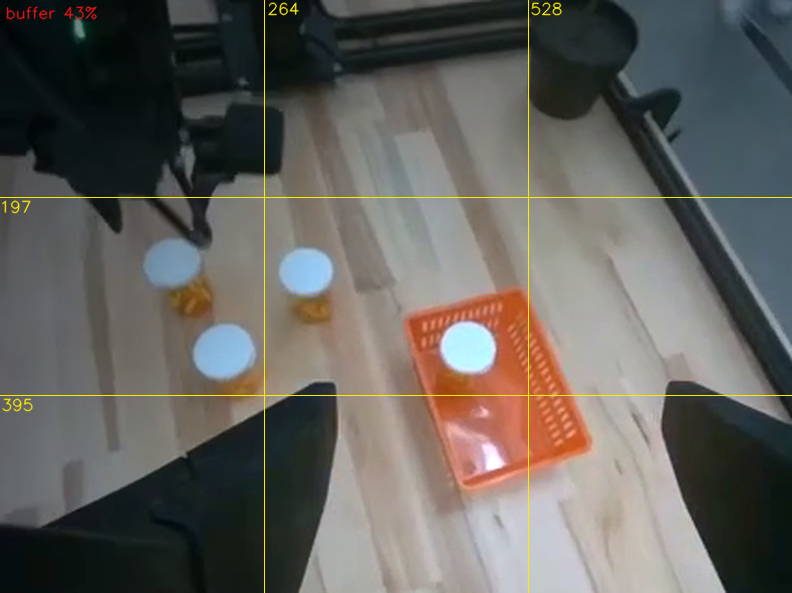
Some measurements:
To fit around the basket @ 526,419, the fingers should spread 11.7 cm.
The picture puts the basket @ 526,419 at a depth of 53.3 cm.
